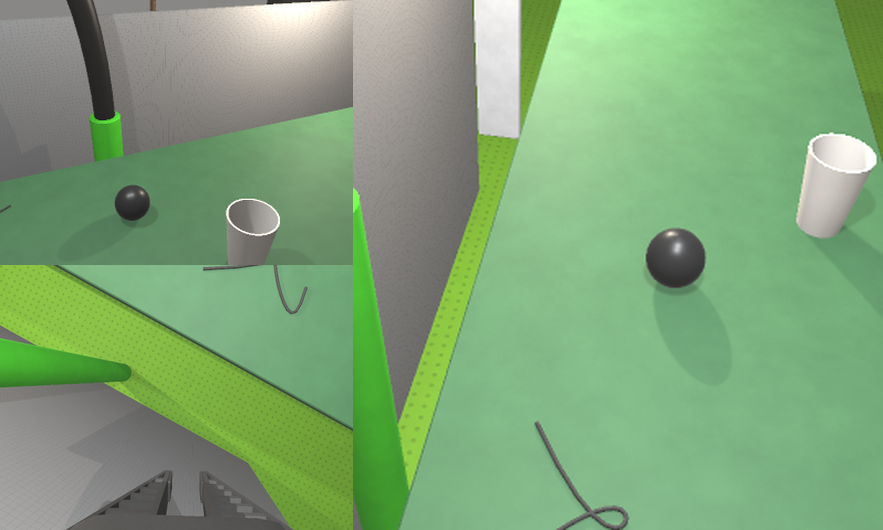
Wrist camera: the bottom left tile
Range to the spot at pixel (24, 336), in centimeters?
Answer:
~131 centimeters
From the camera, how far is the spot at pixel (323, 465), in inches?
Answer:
~50 inches
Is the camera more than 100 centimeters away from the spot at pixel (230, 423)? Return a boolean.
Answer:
true
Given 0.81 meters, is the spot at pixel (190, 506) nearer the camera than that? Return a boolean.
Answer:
true
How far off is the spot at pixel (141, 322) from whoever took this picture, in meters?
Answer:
~1.27 meters
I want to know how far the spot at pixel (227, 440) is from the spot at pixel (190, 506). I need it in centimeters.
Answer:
~78 centimeters
